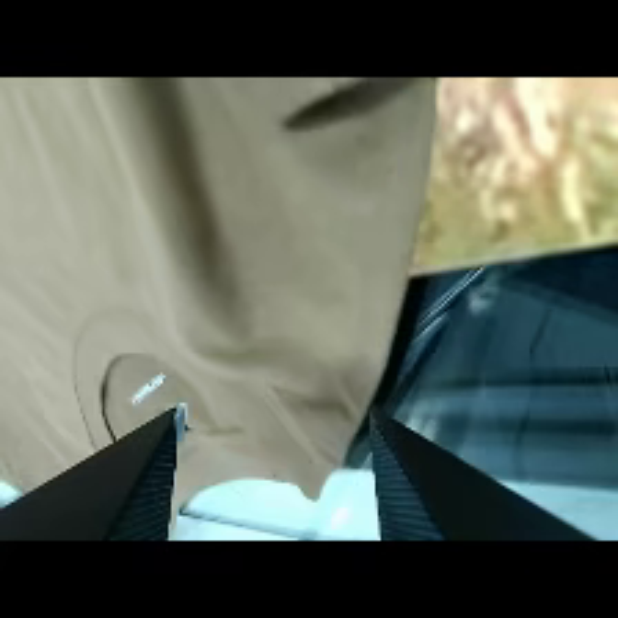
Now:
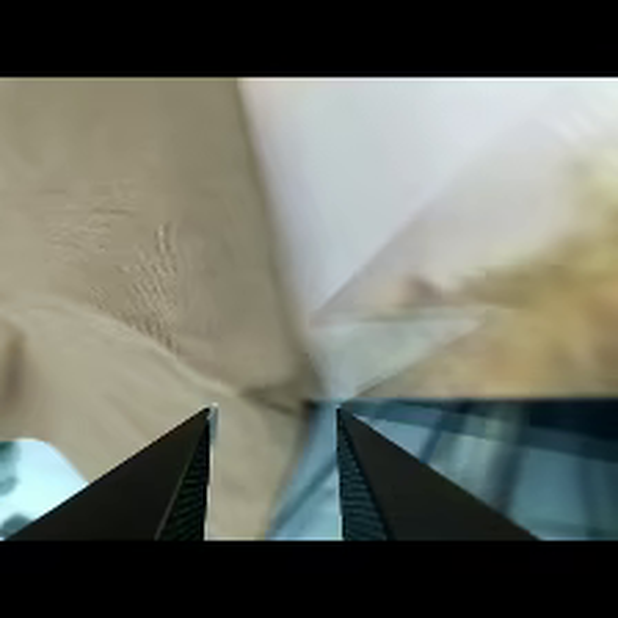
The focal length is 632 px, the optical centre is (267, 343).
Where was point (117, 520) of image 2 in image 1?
on the gripper
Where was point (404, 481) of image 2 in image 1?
on the gripper
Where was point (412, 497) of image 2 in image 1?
on the gripper
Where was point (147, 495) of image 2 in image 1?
on the gripper
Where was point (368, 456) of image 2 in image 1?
on the gripper
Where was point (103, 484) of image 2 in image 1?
on the gripper
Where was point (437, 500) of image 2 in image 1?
on the gripper
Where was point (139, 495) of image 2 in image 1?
on the gripper
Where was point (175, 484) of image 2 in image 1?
on the gripper
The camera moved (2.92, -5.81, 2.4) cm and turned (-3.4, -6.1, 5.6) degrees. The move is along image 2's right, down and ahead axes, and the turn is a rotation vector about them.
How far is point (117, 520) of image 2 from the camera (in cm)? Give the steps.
In image 1: it moves with the camera, so can't triangulate
Depth ~ 12.8 cm
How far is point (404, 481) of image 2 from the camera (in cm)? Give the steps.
In image 1: it moves with the camera, so can't triangulate
Depth ~ 14.6 cm
